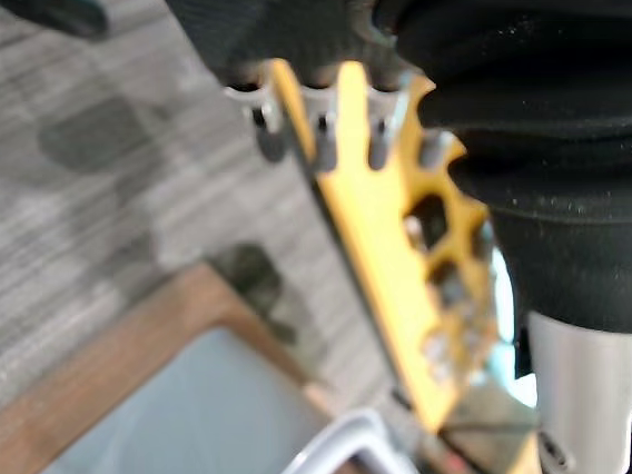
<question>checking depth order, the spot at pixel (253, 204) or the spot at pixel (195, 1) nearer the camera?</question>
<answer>spot at pixel (195, 1)</answer>
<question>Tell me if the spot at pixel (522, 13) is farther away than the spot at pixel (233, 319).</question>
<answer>No.</answer>
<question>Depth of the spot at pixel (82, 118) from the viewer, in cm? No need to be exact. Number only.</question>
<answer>52</answer>
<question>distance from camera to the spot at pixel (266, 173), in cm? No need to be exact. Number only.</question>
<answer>71</answer>
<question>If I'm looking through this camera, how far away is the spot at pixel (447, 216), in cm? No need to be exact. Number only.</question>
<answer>68</answer>
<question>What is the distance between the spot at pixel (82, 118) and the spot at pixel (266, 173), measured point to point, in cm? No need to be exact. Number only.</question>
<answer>31</answer>
